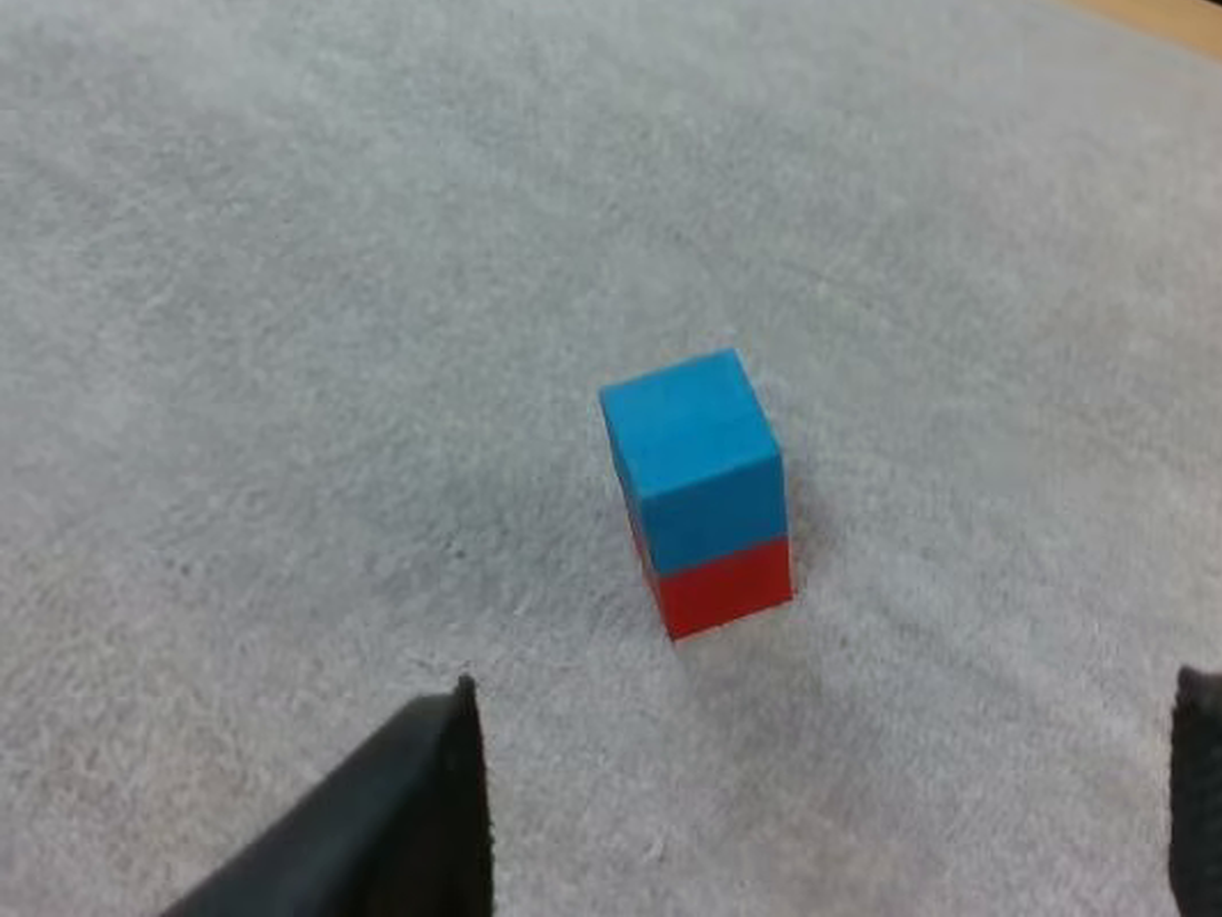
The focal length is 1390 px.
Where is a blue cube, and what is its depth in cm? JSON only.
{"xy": [695, 452], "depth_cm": 36.5}
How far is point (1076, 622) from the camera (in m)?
0.417
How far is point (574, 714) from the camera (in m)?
0.403
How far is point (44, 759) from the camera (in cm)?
39.9
